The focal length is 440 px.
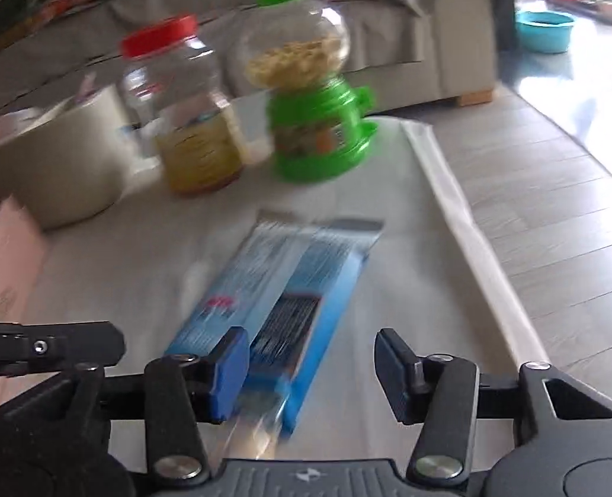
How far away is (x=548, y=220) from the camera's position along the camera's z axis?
97.4cm

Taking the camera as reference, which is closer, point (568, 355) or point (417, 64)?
point (568, 355)

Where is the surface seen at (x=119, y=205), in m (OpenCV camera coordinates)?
(-0.178, -0.040, 0.392)

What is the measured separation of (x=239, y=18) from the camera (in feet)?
4.84

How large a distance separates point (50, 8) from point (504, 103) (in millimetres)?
2122

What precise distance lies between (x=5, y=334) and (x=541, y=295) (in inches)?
36.23

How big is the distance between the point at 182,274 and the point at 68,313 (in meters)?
0.10

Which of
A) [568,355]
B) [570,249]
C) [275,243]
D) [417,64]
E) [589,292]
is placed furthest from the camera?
[417,64]

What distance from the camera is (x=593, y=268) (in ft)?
2.72

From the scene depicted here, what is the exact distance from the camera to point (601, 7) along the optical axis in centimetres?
213.5

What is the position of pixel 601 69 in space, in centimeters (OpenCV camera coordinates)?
(134.6, -80.2, 155.7)

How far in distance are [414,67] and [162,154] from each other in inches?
49.64

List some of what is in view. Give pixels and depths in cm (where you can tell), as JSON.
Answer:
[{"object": "cream bowl", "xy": [66, 164], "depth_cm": 35.0}, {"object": "clear-wrapped cereal bar", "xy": [253, 425]}, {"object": "blue snack packet", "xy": [285, 295], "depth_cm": 24.0}, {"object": "green candy dispenser", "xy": [309, 111], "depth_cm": 32.4}, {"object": "red-lidded jar", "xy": [185, 117], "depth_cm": 33.4}, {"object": "pink box", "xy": [1, 259], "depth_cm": 28.6}]

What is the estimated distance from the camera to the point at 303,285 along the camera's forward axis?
242 mm

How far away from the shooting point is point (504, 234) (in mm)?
977

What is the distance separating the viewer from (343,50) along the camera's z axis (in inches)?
11.92

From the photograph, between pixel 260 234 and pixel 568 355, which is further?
pixel 568 355

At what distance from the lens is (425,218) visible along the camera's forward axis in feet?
0.93
